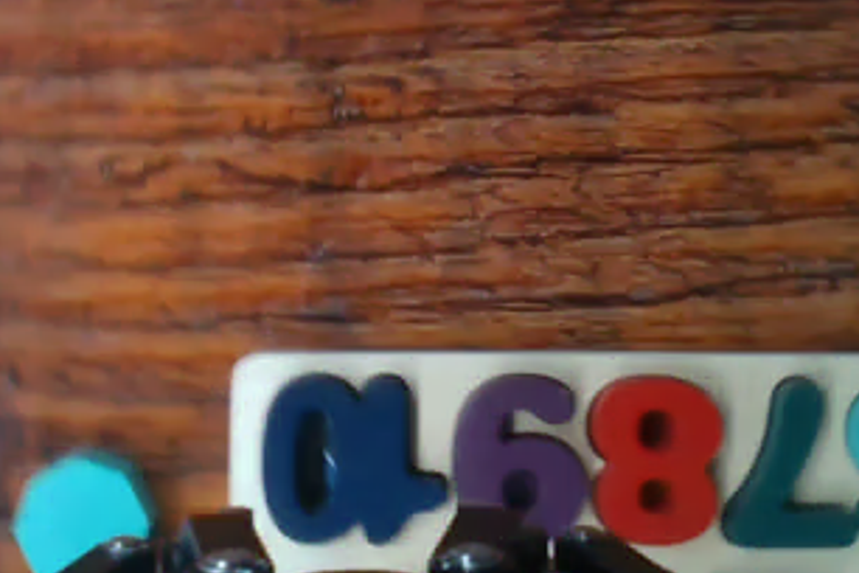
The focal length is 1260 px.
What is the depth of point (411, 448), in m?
0.361
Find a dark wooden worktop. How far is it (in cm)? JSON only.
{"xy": [397, 105], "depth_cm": 37.2}
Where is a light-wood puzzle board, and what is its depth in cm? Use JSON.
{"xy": [728, 419], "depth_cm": 36.2}
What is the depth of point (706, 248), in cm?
37.1
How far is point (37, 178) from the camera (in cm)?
37.2
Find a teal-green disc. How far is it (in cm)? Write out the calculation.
Location: (77, 509)
Opposite edges: (14, 534), (143, 481)
Span in pixels = √((143 − 14)² + (534 − 481)²) = 139 px
Physical span ≈ 4.0 cm
Depth = focal length × physical span / span in pixels = 1260 × 4.0 / 139 = 36.3 cm
